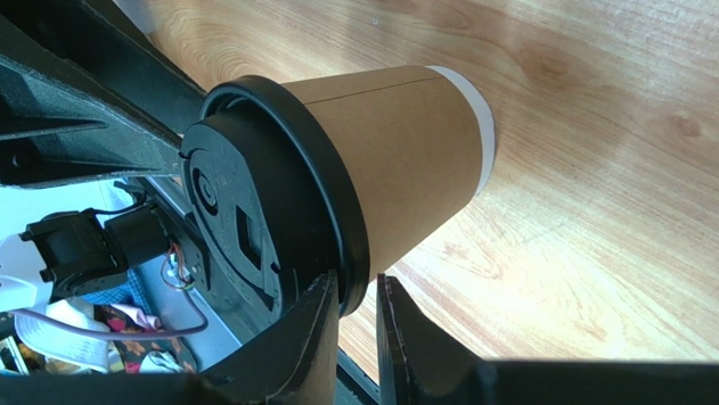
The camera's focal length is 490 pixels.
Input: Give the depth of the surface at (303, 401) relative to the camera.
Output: 7.0 centimeters
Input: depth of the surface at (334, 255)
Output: 14.4 centimeters
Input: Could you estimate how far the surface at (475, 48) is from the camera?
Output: 19.1 centimeters
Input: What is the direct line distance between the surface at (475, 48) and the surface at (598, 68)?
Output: 4.8 centimeters
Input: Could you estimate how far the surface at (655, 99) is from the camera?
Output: 15.0 centimeters
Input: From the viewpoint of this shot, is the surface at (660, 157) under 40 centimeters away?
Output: Yes
